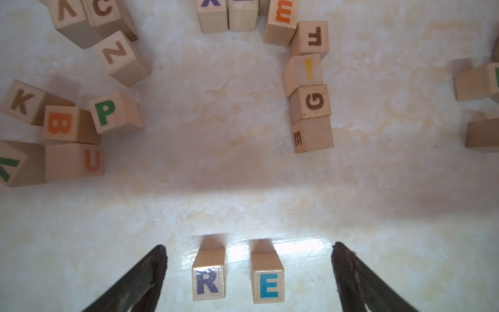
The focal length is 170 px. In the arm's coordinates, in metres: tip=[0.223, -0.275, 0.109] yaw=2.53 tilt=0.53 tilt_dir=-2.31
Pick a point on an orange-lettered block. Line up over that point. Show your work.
Orange-lettered block: at (68, 125)
Going straight down, the gripper lands at: (239, 207)
Error right in the picture ≈ -0.155 m
Error up in the picture ≈ 0.077 m
Picture right, in the arm's axes = (cos(yaw), sin(yaw)) = (cos(2.53), sin(2.53)) = (-0.819, 0.574)
Picture up, in the arm's axes = (-sin(yaw), cos(yaw)) = (-0.574, -0.819)
Move = error right × picture right + error up × picture up = -0.155 × (-0.819, 0.574) + 0.077 × (-0.574, -0.819) = (0.083, -0.152) m
Target = tip + move = (0.223, -0.275) + (0.083, -0.152) = (0.306, -0.427) m
Length of the move = √(0.083² + (-0.152)²) = 0.173 m
Lined up already (within 0.02 m)? 0.173 ≥ 0.02, so no
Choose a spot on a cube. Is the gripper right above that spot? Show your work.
Cube: at (123, 62)
Going straight down, the gripper lands at: (239, 207)
Error right in the picture ≈ -0.109 m
Error up in the picture ≈ 0.133 m
Picture right, in the arm's axes = (cos(yaw), sin(yaw)) = (cos(2.53), sin(2.53)) = (-0.819, 0.574)
Picture up, in the arm's axes = (-sin(yaw), cos(yaw)) = (-0.574, -0.819)
Move = error right × picture right + error up × picture up = -0.109 × (-0.819, 0.574) + 0.133 × (-0.574, -0.819) = (0.013, -0.171) m
Target = tip + move = (0.223, -0.275) + (0.013, -0.171) = (0.236, -0.446) m
Length of the move = √(0.013² + (-0.171)²) = 0.171 m
Lined up (within 0.02 m)? 0.171 ≥ 0.02, so no
